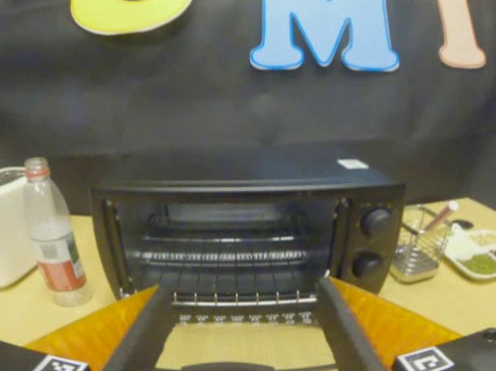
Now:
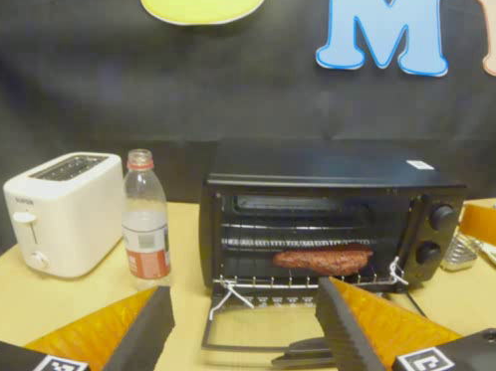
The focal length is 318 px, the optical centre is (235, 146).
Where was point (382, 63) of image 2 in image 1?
[324, 60]
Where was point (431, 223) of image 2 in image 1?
[363, 230]
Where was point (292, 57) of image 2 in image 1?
[226, 60]
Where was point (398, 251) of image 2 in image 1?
[330, 263]
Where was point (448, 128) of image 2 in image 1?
[405, 126]
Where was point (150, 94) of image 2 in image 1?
[82, 106]
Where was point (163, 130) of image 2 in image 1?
[97, 143]
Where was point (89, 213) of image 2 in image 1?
[7, 223]
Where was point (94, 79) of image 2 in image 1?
[30, 93]
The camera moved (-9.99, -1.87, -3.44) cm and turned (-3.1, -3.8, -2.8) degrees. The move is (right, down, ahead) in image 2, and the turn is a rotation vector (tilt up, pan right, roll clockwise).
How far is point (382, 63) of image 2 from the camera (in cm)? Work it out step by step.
Match in image 1: (324, 60)
Lens distortion: too large to triangulate
Estimated depth ≈ 67.7 cm
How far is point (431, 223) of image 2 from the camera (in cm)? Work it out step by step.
Match in image 1: (363, 230)
Lens distortion: too large to triangulate
Estimated depth ≈ 35.5 cm
